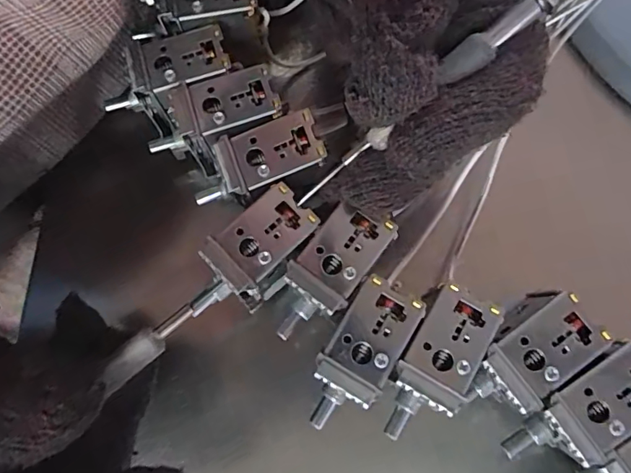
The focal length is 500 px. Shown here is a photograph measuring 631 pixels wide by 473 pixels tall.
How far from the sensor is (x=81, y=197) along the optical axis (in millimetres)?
253

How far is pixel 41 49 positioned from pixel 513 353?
0.18 metres

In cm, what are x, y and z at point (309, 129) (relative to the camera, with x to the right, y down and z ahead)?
(-0.2, -3.9, 17.8)

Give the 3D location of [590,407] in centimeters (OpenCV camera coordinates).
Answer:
(8.6, 5.4, 15.6)

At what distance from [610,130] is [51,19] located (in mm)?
251

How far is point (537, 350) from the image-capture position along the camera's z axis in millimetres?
159

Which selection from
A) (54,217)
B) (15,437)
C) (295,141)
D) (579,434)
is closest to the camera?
(15,437)

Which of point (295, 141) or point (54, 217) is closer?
point (295, 141)

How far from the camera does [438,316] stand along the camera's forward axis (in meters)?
0.16

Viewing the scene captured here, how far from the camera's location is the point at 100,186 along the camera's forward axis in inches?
10.12

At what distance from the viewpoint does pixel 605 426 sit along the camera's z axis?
0.15 metres

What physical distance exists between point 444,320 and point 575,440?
52 millimetres

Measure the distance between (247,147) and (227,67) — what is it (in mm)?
33

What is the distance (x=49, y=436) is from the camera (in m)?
0.13

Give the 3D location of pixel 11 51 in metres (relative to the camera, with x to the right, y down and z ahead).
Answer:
(-0.094, -0.057, 0.154)

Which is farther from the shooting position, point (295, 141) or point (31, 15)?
point (295, 141)

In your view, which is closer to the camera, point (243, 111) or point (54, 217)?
point (243, 111)

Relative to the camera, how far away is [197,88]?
186 mm

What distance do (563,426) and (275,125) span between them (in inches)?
5.41

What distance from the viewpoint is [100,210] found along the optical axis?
0.850ft

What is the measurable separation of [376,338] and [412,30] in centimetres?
9.4

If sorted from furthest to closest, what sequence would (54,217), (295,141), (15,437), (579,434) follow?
(54,217) → (295,141) → (579,434) → (15,437)

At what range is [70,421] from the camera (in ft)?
0.45
